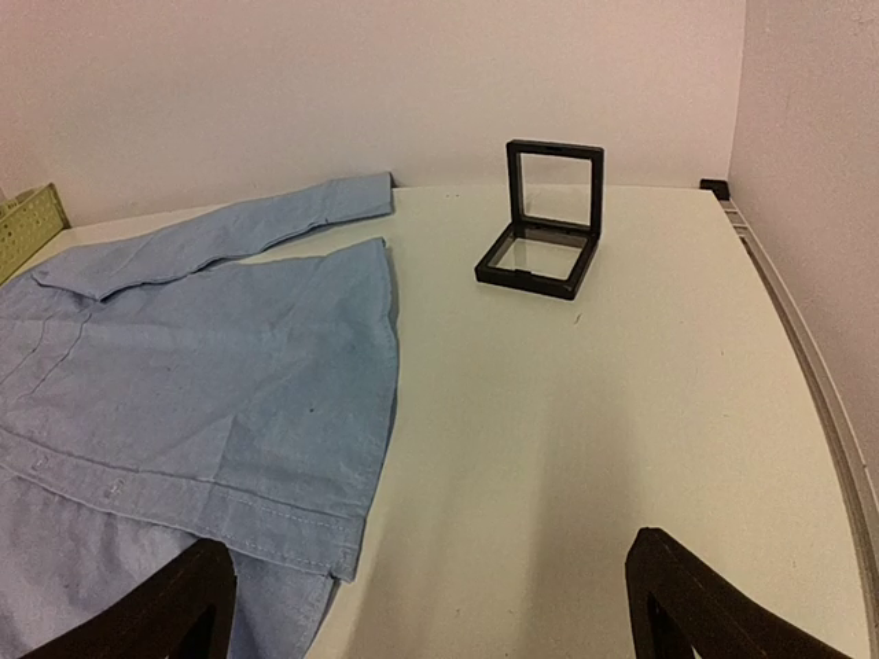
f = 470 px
Query: What's the hand-relative offset to the small black box at (539, 227)?
Result: right by 0.087 m / up by 0.004 m / forward by 0.284 m
